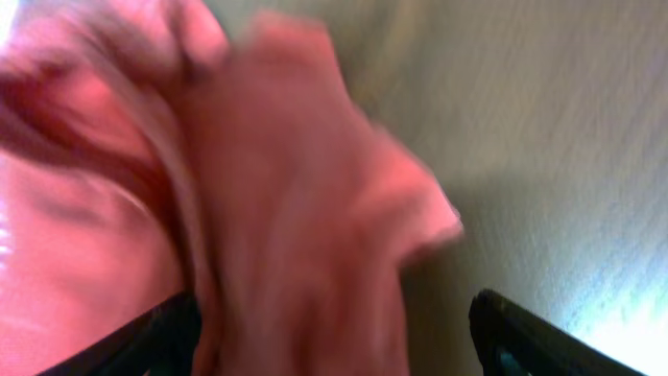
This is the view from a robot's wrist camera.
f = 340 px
end effector tip to the coral cloth at (205, 177) distance: 9.3 cm
